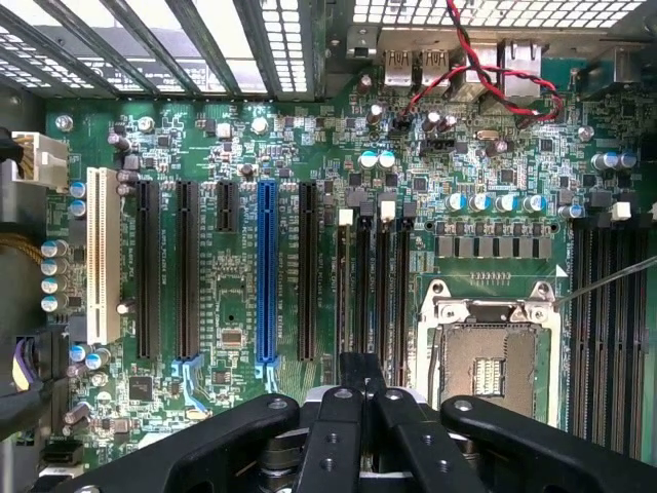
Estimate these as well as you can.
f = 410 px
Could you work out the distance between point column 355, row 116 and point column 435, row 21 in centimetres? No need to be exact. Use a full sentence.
The actual distance between point column 355, row 116 and point column 435, row 21 is close to 6 cm.
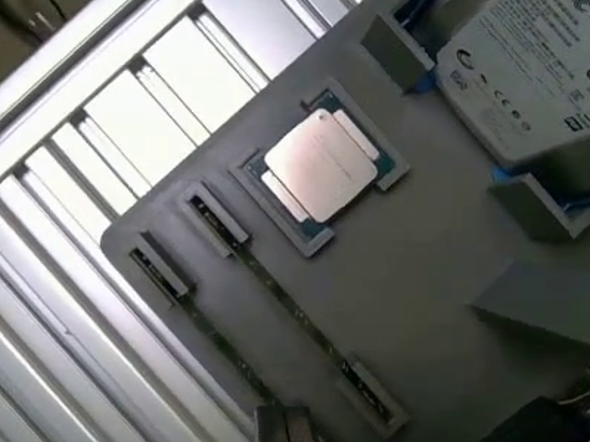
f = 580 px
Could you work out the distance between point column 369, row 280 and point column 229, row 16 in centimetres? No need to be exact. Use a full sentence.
The actual distance between point column 369, row 280 and point column 229, row 16 is close to 15 cm.
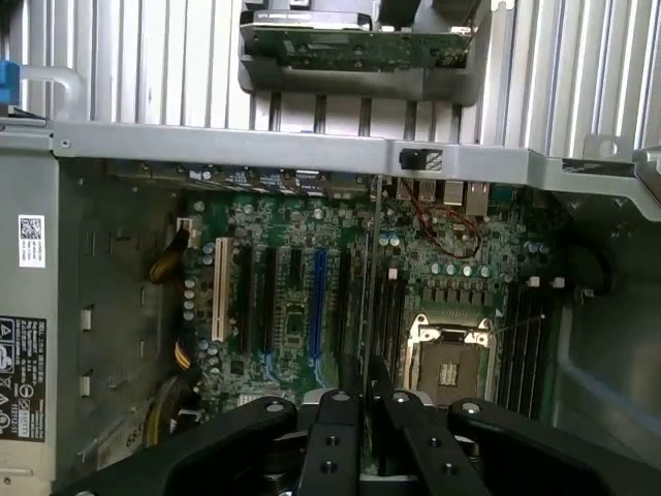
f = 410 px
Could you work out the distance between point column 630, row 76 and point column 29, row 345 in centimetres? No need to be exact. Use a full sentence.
The actual distance between point column 630, row 76 and point column 29, row 345 is close to 48 cm.
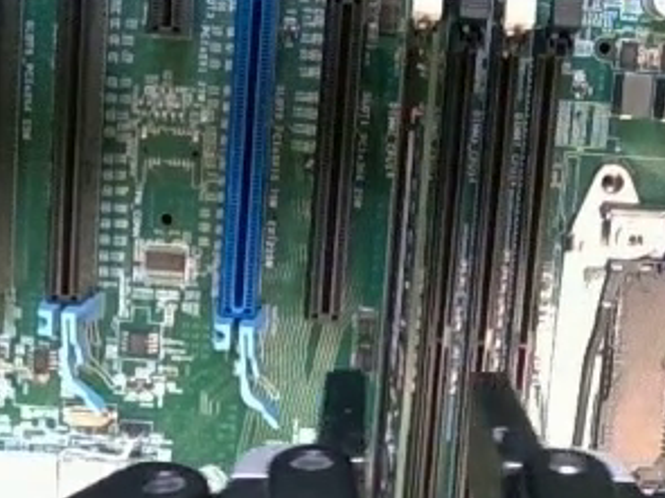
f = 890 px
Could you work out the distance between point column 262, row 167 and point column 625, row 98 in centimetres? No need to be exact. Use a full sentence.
The actual distance between point column 262, row 167 and point column 625, row 98 is close to 9 cm.
